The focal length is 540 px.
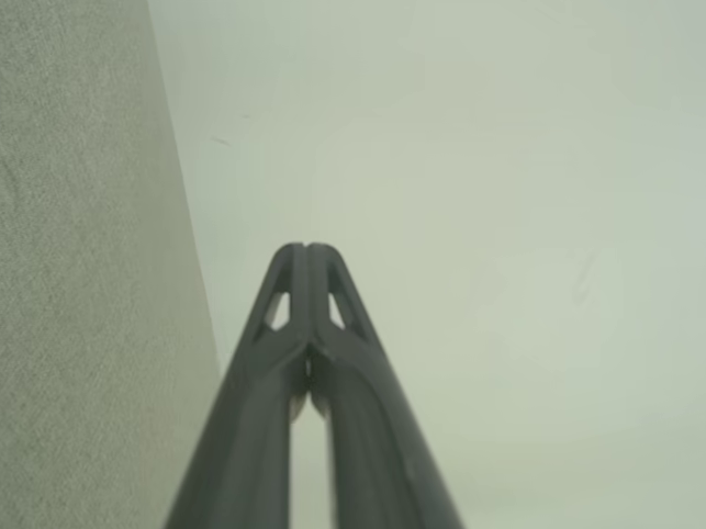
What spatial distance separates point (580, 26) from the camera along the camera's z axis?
524mm

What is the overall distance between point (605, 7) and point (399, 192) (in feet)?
0.856

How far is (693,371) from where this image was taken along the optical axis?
74.8 cm

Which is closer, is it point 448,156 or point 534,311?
point 448,156

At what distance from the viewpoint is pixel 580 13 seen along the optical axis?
0.519 m

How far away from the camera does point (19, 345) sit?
205mm

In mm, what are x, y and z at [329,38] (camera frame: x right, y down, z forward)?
(-24, -238, 552)

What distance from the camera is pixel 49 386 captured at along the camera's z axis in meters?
0.231

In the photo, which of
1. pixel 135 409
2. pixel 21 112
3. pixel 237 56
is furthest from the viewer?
pixel 237 56

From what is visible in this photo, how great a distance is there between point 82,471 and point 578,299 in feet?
1.943

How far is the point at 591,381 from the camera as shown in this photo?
29.76 inches

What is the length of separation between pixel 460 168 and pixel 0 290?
1.599 ft

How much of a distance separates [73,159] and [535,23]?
45.6cm

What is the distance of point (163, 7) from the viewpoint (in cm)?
51.9

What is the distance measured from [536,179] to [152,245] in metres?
0.419

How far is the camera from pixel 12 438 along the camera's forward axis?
0.670ft

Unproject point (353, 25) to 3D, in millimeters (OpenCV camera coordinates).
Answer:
(0, -248, 546)

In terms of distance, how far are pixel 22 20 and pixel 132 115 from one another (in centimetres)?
13.5

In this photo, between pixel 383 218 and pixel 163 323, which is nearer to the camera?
pixel 163 323

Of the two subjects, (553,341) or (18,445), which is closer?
(18,445)

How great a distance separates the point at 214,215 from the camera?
0.633 m

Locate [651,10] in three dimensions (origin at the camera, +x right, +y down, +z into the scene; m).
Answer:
(0.276, -0.237, 0.514)

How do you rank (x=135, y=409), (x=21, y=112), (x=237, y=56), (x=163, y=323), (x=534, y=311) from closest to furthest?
(x=21, y=112) < (x=135, y=409) < (x=163, y=323) < (x=237, y=56) < (x=534, y=311)
